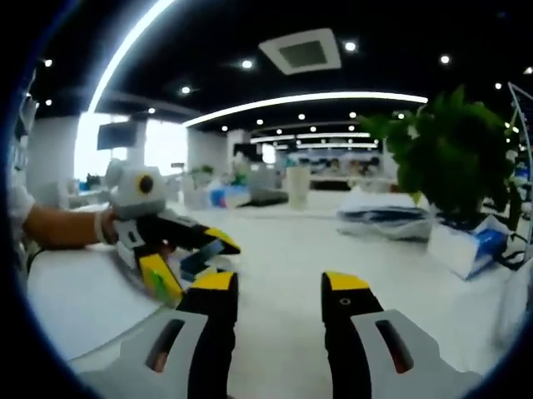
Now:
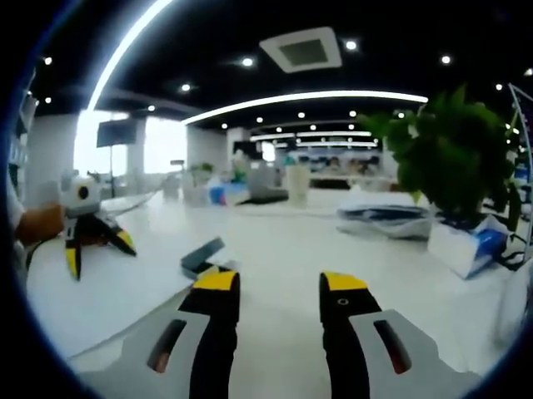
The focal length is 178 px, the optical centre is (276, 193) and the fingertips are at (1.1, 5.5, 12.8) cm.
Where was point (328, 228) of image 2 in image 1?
[328, 230]
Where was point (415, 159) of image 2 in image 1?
[415, 160]
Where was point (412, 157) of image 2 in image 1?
[412, 158]
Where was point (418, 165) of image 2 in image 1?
[418, 166]
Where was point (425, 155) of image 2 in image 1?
[425, 155]
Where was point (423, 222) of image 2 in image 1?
[423, 223]
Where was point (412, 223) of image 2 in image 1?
[412, 224]
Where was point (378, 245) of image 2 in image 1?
[379, 247]
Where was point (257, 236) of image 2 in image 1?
[256, 239]
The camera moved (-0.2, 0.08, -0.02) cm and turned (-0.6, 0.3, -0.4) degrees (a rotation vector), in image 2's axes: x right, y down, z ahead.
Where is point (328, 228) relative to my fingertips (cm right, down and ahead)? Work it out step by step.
In image 1: (328, 230)
Lens distortion: small
Corrected for the turn = (328, 230) rotated by (0.6, -0.3, 0.4) degrees = (327, 228)
Parallax in x = 327 - 328 = -1 px, too small to triangulate
Estimated depth ≈ 34.4 cm
Right of the camera ≈ 10.5 cm
Down from the camera ≈ 7.1 cm
From the fingertips = (right, down, depth) - fingertips = (10.5, 7.1, 34.4) - (1.1, 5.5, 12.8) = (9.4, 1.6, 21.6) cm
Between the fingers? no
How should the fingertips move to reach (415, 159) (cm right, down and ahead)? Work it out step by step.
In image 1: (415, 160)
Lens distortion: too large to triangulate
Estimated depth ≈ 21.0 cm
Right of the camera ≈ 21.8 cm
Down from the camera ≈ -5.3 cm
From the fingertips = (right, down, depth) - fingertips = (21.8, -5.3, 21.0) - (1.1, 5.5, 12.8) = (20.7, -10.8, 8.2) cm
Between the fingers? no
